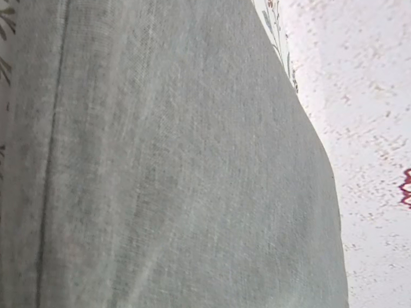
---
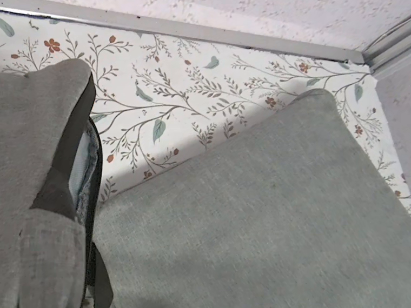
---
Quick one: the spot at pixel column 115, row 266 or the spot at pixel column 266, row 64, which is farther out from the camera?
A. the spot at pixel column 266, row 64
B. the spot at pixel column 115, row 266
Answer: A. the spot at pixel column 266, row 64
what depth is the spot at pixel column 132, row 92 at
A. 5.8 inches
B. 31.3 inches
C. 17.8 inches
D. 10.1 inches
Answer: C. 17.8 inches
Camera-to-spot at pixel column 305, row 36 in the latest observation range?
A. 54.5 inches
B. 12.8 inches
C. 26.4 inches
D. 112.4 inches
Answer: C. 26.4 inches
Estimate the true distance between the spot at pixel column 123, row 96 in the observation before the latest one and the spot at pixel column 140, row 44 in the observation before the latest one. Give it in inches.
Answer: 0.8 inches
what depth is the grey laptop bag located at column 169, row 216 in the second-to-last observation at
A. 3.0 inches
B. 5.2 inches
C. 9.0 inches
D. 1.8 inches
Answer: B. 5.2 inches
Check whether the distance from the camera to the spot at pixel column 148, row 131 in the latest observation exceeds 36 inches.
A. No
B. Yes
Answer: A. No
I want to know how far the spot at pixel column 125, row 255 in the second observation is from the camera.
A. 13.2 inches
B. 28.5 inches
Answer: A. 13.2 inches
